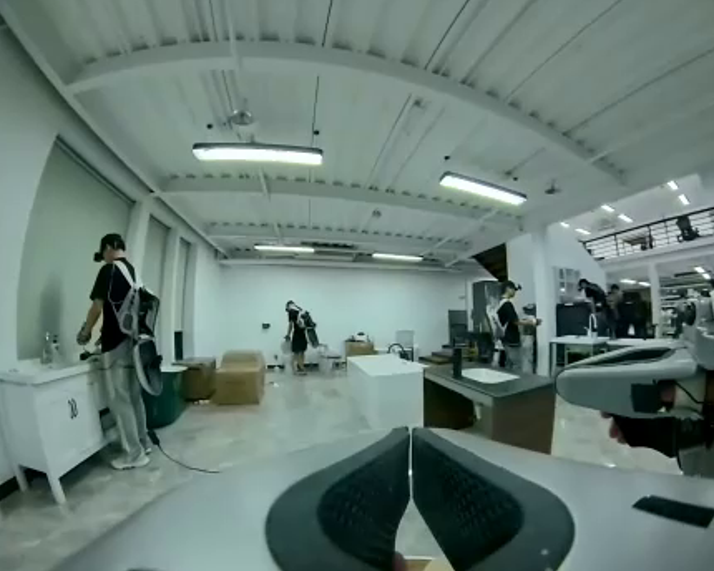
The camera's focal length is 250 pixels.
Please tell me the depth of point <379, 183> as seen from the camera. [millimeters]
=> About 3433 mm
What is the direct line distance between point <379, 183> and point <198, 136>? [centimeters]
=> About 231.8 cm
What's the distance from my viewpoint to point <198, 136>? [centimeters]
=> About 234.2 cm
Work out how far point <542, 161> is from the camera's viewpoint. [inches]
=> About 93.4 in
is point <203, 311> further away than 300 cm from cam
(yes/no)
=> Yes
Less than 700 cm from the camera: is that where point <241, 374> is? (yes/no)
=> Yes
